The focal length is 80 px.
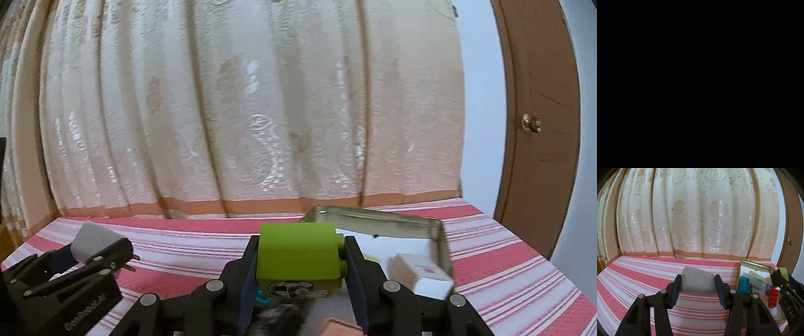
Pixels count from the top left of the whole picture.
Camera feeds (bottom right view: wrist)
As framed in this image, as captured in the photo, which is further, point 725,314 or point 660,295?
point 725,314

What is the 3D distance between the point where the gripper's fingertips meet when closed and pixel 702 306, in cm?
10.8

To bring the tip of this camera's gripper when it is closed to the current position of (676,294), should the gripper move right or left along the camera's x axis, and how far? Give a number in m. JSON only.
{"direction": "left", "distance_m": 0.025}

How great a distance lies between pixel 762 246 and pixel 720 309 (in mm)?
447

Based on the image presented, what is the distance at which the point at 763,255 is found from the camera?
40.5 cm

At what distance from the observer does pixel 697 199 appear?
279 millimetres

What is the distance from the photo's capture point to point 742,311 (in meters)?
0.04

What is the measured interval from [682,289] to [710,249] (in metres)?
0.33

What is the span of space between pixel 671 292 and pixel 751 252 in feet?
1.54

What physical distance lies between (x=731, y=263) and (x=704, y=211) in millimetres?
291

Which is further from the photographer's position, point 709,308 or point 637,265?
point 637,265

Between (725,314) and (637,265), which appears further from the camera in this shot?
(637,265)

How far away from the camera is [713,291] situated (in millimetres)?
100

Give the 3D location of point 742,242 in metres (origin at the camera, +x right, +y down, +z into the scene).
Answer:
(0.237, -0.076, 0.375)

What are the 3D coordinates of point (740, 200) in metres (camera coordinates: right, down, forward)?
(0.212, -0.278, 0.281)

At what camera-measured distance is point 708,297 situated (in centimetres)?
20.7

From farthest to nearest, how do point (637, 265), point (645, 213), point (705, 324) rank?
point (637, 265) → point (645, 213) → point (705, 324)

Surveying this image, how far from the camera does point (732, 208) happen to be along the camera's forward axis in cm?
29.1

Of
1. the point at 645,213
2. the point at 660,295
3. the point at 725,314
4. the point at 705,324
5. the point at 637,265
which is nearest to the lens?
the point at 660,295

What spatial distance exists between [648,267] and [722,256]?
386mm

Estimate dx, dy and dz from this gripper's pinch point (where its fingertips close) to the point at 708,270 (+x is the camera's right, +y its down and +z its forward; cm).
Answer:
(4.4, 2.6, 20.1)

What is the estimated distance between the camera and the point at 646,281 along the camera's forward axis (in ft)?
0.79

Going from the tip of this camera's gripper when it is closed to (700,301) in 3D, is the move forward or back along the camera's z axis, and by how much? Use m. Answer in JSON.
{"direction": "forward", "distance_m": 0.062}

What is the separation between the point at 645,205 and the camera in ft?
0.87

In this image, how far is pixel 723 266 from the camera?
0.36 m

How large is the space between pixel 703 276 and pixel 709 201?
1.109ft

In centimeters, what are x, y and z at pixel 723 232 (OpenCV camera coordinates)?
(12.1, -11.1, 35.2)
